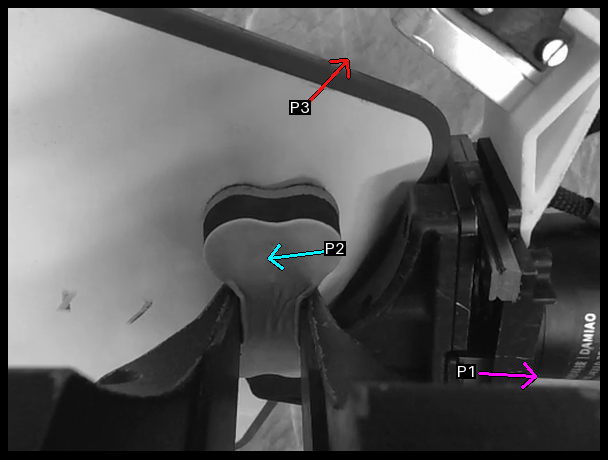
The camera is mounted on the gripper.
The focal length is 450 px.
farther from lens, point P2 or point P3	Point P3
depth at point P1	14.3 centimetres
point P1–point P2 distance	9.4 centimetres
